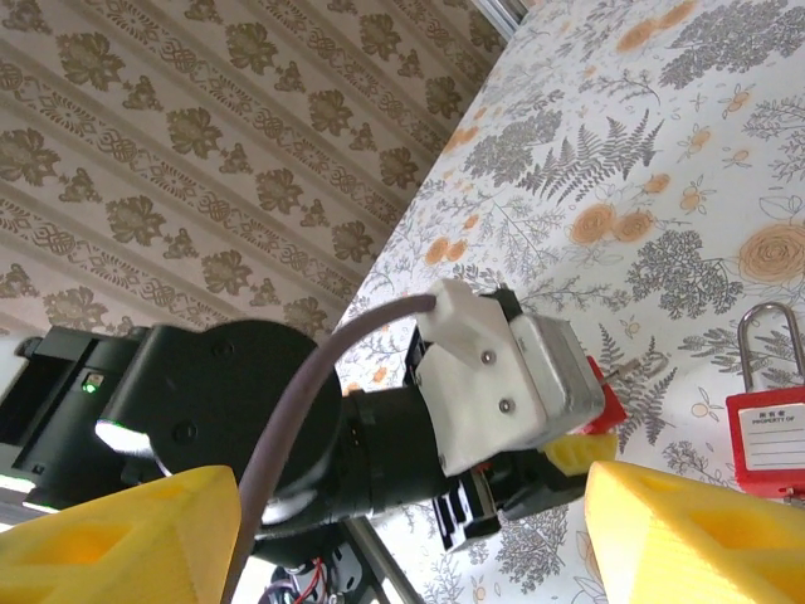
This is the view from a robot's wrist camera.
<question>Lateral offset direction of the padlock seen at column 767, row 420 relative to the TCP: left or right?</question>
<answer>Right!</answer>
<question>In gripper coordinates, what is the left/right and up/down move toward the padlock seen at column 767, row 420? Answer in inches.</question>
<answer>6.7 in right, 3.0 in down.</answer>
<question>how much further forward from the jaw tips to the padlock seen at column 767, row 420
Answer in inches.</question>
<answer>4.4 in forward.</answer>
